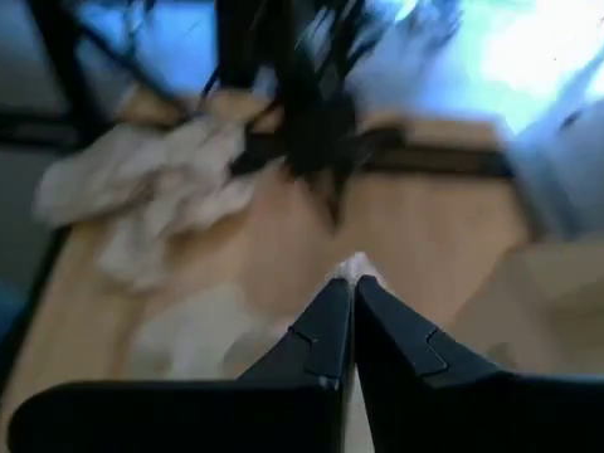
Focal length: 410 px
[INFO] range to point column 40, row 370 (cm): 47
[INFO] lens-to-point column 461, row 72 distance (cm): 250
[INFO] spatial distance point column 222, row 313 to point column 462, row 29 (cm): 299
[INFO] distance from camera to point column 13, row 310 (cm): 51
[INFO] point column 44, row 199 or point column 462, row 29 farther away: point column 462, row 29
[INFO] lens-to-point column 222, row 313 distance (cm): 53
